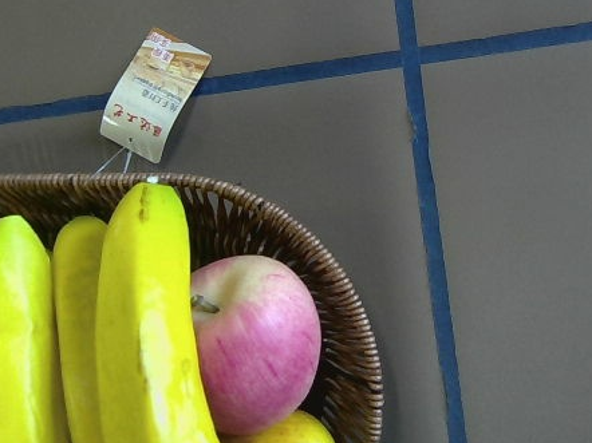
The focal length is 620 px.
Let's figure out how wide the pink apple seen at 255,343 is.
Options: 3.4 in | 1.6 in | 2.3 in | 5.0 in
2.3 in

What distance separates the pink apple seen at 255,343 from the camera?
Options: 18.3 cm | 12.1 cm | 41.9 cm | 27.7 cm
27.7 cm

